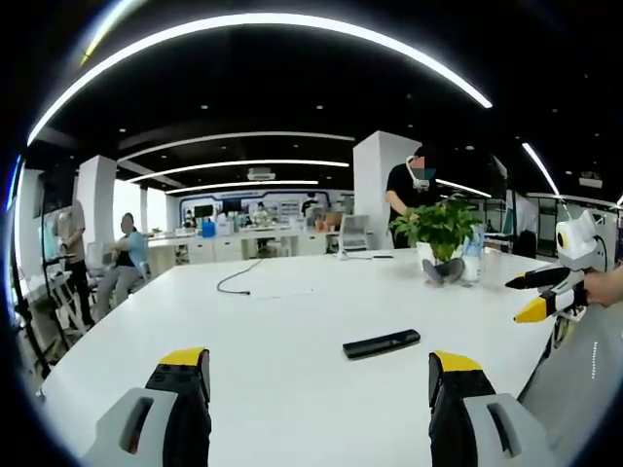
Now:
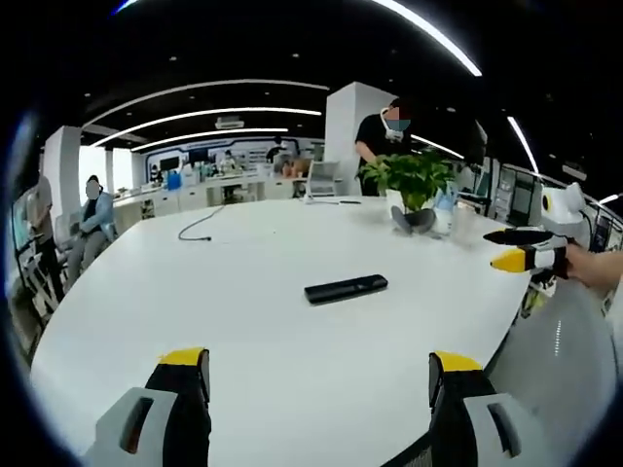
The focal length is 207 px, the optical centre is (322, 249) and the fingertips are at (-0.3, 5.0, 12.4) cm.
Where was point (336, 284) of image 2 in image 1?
[372, 340]
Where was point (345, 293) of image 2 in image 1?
[380, 348]
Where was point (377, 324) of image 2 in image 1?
[409, 376]
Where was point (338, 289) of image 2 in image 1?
[374, 345]
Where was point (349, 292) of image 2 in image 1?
[384, 347]
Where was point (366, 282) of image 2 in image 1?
[400, 337]
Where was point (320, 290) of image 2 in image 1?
[357, 346]
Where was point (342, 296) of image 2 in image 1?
[377, 351]
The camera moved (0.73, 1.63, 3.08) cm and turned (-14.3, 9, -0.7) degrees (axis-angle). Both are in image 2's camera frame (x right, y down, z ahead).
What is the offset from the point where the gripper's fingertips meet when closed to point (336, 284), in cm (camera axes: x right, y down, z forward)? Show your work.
Match in image 1: (372, 340)
Lens distortion: small
With the camera's turn undone = (372, 340) rotated by (14.3, -9, 0.7) degrees = (335, 282)
Parallax in y = 282 − 284 = -2 px, too small to triangulate
Depth ≈ 35.0 cm
Right of the camera = (x − centre x) × depth ÷ focal length = (336 − 322) × 35.0 ÷ 207 = 2.4 cm
Down from the camera = (y − centre y) × depth ÷ focal length = (284 − 249) × 35.0 ÷ 207 = 5.9 cm
Offset = (right, down, depth) − fingertips = (2.4, 5.9, 35.0) − (-0.3, 5.0, 12.4) = (2.7, 0.9, 22.6) cm
Between the fingers? no
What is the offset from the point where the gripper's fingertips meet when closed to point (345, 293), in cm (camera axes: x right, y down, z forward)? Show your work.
Match in image 1: (380, 348)
Lens distortion: too large to triangulate
Depth ≈ 33.2 cm
Right of the camera = (x − centre x) × depth ÷ focal length = (345 − 322) × 33.2 ÷ 207 = 3.7 cm
Down from the camera = (y − centre y) × depth ÷ focal length = (293 − 249) × 33.2 ÷ 207 = 7.1 cm
Offset = (right, down, depth) − fingertips = (3.7, 7.1, 33.2) − (-0.3, 5.0, 12.4) = (4.0, 2.1, 20.8) cm
Between the fingers? no
